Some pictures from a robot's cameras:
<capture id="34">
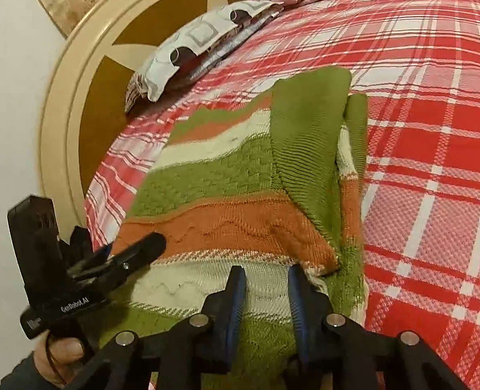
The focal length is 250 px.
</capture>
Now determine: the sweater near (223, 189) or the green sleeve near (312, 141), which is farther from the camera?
the sweater
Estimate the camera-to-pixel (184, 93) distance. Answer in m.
0.623 metres
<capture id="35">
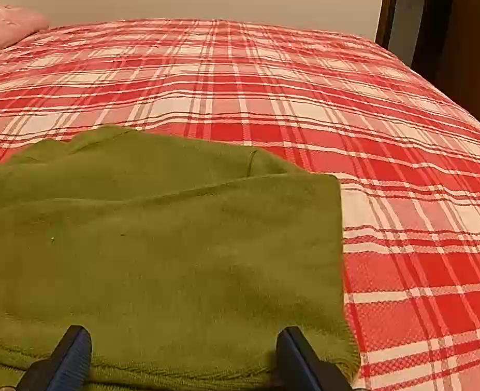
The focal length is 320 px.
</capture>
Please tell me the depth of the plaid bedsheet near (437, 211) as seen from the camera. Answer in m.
0.265 metres
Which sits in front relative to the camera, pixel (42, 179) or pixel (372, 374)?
pixel (372, 374)
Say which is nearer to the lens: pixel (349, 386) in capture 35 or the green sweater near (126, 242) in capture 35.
pixel (349, 386) in capture 35
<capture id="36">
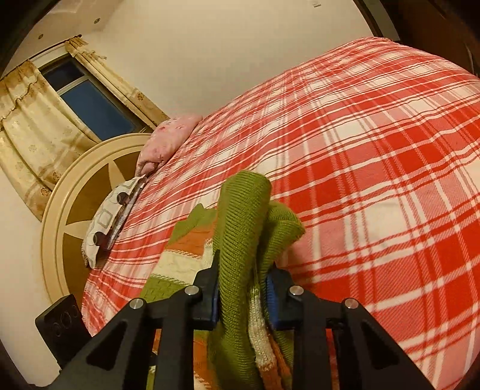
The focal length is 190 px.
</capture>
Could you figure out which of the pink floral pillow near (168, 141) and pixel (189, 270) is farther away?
the pink floral pillow near (168, 141)
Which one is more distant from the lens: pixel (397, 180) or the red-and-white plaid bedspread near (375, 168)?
the red-and-white plaid bedspread near (375, 168)
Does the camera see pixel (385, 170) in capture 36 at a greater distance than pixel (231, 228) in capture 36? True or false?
true
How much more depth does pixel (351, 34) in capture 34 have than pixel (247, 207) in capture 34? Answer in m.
0.171 metres
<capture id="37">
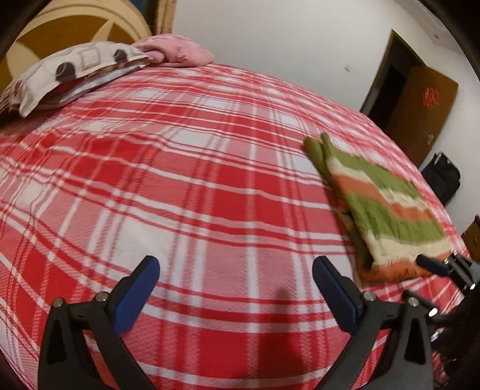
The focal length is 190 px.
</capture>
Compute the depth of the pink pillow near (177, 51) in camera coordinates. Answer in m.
0.607 metres
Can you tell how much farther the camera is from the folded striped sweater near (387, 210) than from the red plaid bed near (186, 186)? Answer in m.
0.030 metres
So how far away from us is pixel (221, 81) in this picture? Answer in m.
0.515 metres
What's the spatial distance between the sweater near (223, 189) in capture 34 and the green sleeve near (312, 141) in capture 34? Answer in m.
0.061 metres
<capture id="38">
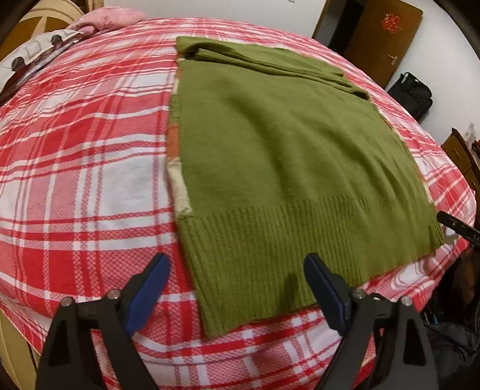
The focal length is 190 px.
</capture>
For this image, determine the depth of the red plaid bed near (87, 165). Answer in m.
0.111 metres
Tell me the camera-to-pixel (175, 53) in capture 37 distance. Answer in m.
0.605 metres
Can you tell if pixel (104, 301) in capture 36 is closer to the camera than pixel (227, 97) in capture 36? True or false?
true
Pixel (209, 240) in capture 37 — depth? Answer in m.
0.135 metres
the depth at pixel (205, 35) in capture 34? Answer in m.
0.608 metres
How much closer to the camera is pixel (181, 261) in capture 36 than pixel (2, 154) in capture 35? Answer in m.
0.077 metres
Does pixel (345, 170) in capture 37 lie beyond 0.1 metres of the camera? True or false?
true
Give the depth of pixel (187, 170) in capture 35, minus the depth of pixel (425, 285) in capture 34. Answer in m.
0.145 metres
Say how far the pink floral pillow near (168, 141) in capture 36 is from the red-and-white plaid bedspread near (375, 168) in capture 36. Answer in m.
1.143 metres
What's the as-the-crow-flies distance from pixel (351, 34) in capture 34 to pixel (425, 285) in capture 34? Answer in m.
0.383 metres
